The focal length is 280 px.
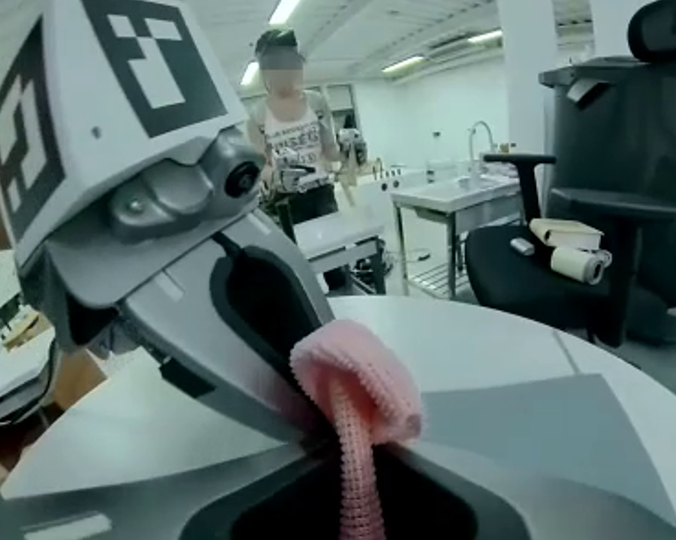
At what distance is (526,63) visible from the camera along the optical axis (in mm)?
1187

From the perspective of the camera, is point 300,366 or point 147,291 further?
point 300,366

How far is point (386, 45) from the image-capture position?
4031mm

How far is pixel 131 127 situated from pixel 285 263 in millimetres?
94

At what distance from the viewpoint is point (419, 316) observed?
208 millimetres

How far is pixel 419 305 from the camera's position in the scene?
223mm

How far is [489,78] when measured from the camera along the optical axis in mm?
3845

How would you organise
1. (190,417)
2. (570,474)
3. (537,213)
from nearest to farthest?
(570,474), (190,417), (537,213)

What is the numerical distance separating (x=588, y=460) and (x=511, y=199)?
1.659 m

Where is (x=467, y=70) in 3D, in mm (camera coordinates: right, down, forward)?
(2249, -3667, 4142)

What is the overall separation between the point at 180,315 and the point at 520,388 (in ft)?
0.513

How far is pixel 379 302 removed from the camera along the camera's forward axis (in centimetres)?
24.6

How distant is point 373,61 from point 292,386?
6.102m

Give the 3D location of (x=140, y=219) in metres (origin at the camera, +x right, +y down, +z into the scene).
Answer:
(-0.064, -0.017, 0.080)

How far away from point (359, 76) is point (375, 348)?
636.6cm

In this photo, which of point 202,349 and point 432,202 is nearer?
point 202,349

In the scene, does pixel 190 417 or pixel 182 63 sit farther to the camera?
pixel 190 417

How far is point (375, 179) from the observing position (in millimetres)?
3567

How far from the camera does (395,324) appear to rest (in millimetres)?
207

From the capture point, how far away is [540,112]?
48.08 inches

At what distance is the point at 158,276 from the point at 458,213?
1362 mm

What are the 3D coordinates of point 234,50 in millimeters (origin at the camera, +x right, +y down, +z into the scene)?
(-1467, -3041, 3233)

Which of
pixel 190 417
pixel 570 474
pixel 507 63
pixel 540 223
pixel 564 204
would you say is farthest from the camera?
pixel 507 63
